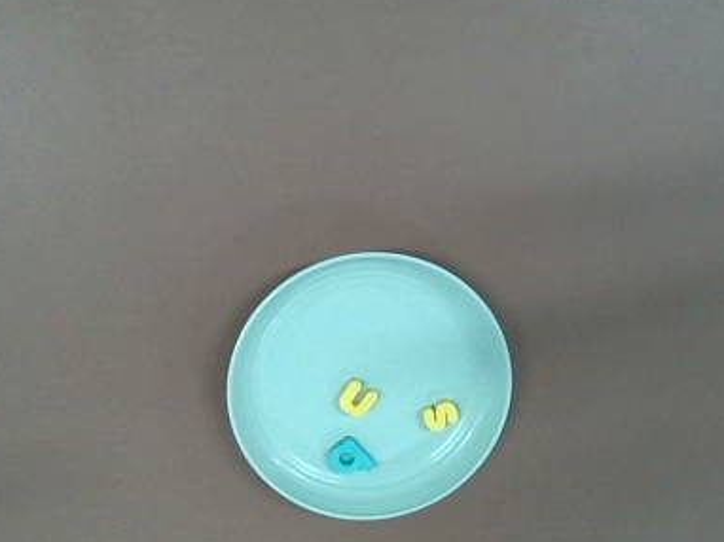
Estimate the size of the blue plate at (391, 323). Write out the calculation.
Physical size ~ 19.7 cm
Edge pixels: (228, 385), (510, 385)
Apparent size = 510 - 228 = 282 px
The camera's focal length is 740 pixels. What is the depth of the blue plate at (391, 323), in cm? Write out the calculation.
Distance from the camera = focal length * physical size / apparent size = 740 * 19.7 / 282 = 51.7 cm
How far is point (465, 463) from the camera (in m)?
0.533
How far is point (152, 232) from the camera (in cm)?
49.5
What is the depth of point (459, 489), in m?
0.558
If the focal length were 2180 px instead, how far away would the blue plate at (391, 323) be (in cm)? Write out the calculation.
Distance from the camera = focal length * physical size / apparent size = 2180 * 19.7 / 282 = 152.3 cm
